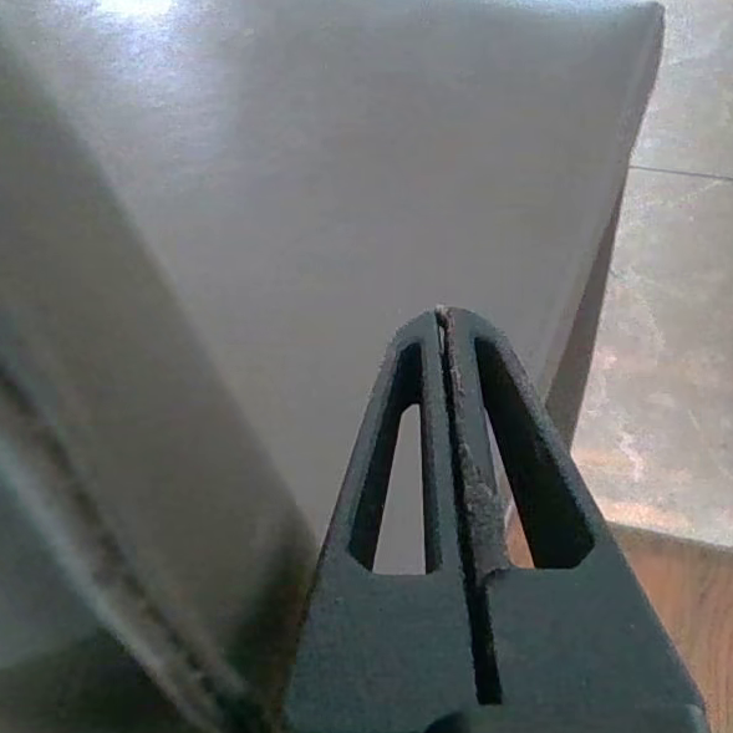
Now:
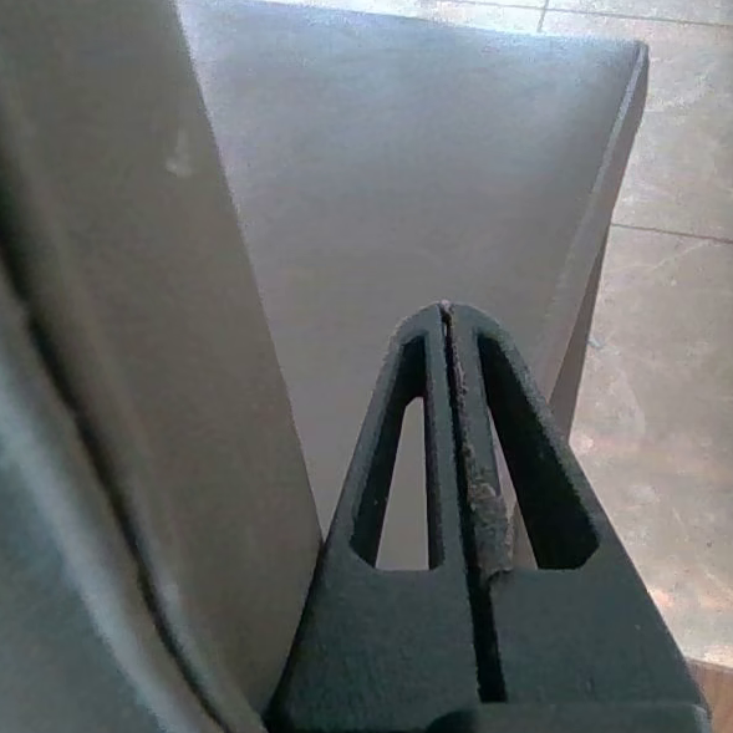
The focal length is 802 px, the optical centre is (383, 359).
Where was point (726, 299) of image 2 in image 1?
out of view
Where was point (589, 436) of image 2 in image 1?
[612, 354]
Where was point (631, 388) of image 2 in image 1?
[651, 312]
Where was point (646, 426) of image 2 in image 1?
[665, 344]
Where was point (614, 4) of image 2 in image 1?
out of view
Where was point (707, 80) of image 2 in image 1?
[722, 35]
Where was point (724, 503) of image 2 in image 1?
out of view
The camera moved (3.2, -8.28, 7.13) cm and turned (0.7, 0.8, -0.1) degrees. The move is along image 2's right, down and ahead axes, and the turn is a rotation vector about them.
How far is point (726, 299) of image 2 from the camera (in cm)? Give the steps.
Match in image 1: out of view, so can't triangulate
Estimated depth ≈ 103.6 cm
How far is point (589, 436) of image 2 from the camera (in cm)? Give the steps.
Match in image 1: (612, 354)
Lens distortion: small
Corrected for the turn = (612, 354) rotated by (-0.7, -0.8, 0.1) degrees = (600, 364)
Parallax in y = 364 - 436 = -72 px
Pixels from centre = 364 - 359 = 5 px
Depth = (focal length × move down - pixels from centre × move ahead) / parallax = (802 × (-8.28) - 5 × 7.13) / (-72) = (-6640.56 - 35.65) / (-72) = -6676.21 / (-72) = 92.7 cm
